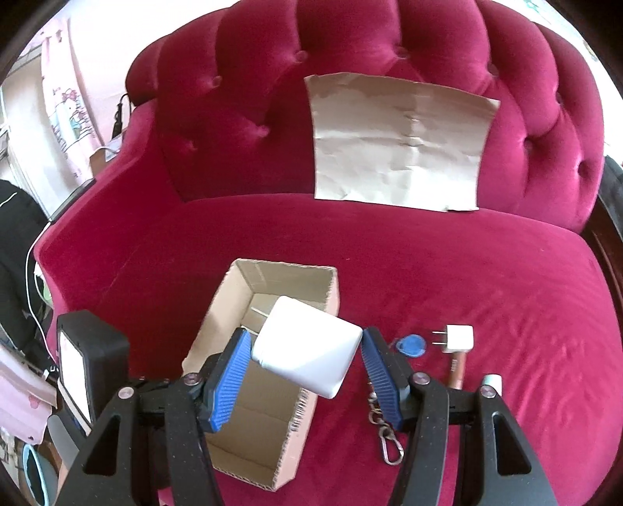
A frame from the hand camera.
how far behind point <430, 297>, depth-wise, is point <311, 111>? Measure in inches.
Roughly 3.1 inches.
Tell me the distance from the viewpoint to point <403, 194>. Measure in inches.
Estimated at 15.2 inches.
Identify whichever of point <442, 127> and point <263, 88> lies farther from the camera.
Point <263, 88> is further.
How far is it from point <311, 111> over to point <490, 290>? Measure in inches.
15.8 inches or so.
